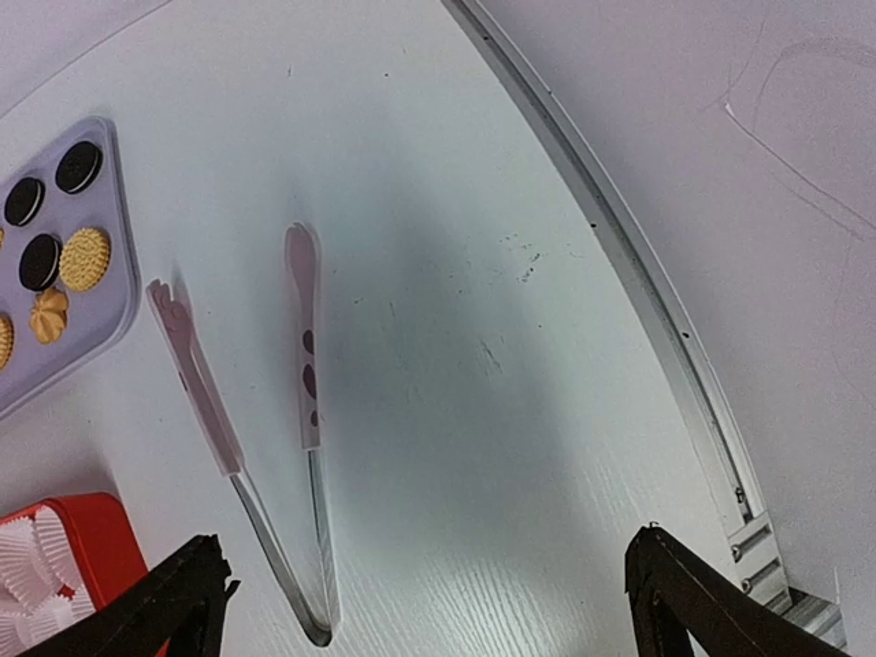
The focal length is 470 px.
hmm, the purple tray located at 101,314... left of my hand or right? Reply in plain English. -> Left, I think.
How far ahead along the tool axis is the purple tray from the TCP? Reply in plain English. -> The purple tray is 7.7 inches ahead.
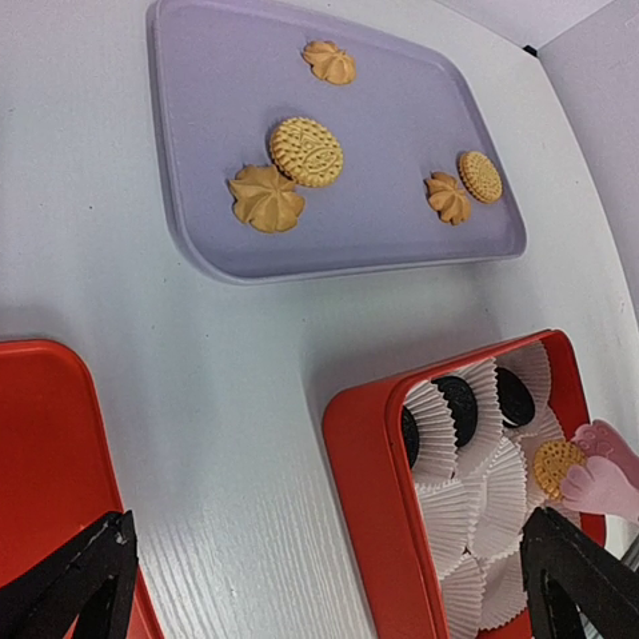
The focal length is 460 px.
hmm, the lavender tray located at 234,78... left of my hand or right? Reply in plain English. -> Left, I think.
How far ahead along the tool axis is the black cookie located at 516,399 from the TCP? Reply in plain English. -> The black cookie located at 516,399 is 7.1 inches ahead.
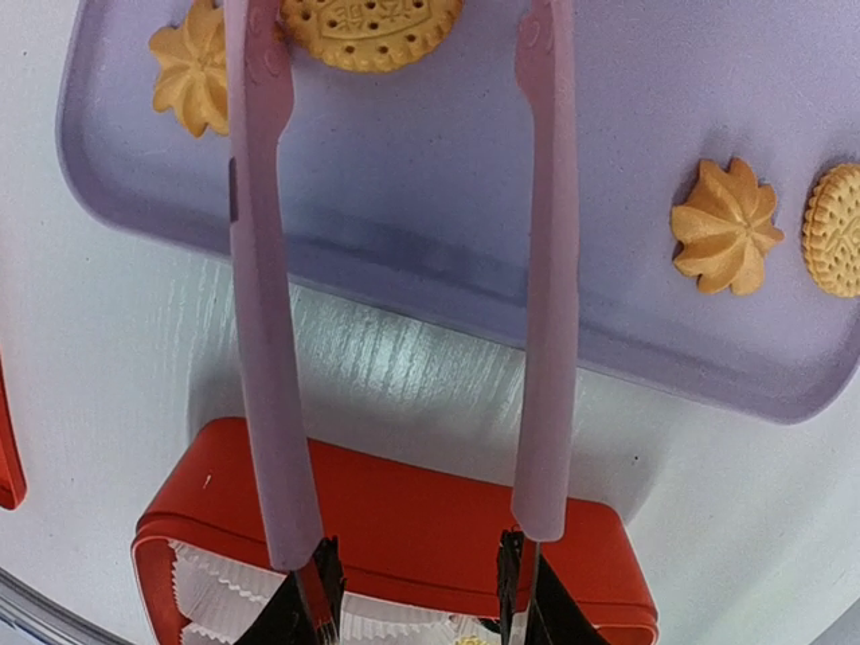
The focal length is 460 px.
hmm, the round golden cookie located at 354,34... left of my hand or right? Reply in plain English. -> Left, I think.
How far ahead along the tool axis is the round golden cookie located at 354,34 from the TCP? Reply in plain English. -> The round golden cookie located at 354,34 is 2.4 inches ahead.
